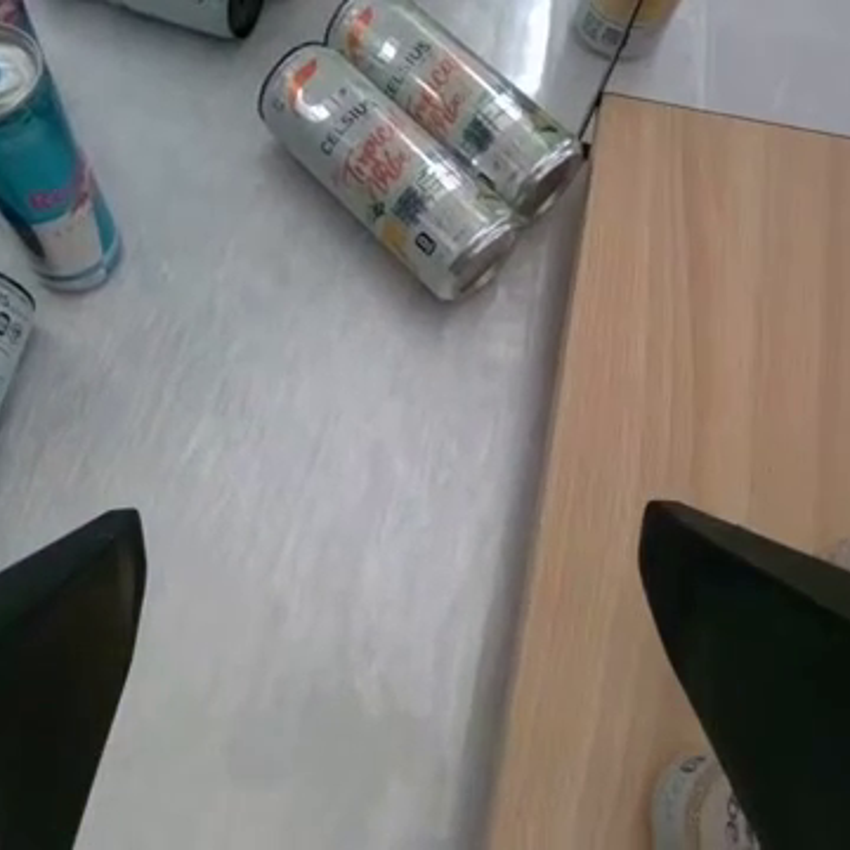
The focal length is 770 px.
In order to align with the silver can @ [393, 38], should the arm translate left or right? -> right
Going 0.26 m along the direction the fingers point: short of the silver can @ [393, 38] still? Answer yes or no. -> Yes
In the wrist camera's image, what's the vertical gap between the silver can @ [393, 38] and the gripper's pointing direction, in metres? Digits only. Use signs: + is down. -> -0.105
